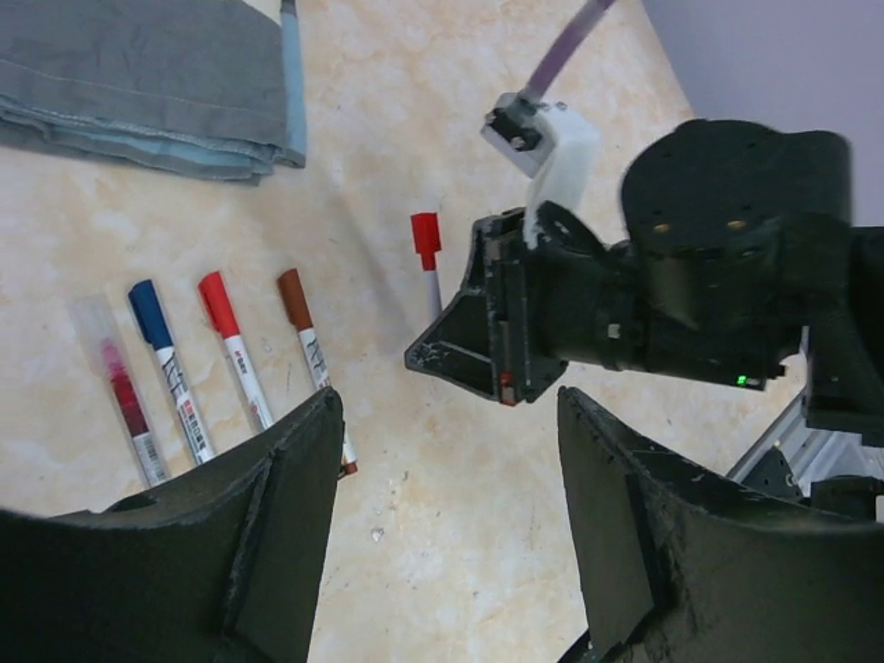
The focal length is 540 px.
1. If I poke the red cap at (213, 290) on its left side, will it slide toward the centre of the photo?
Yes
2. If the image were flipped top to bottom before planning, on which side, left or right, would the red cap at (213, 290) appear?
Left
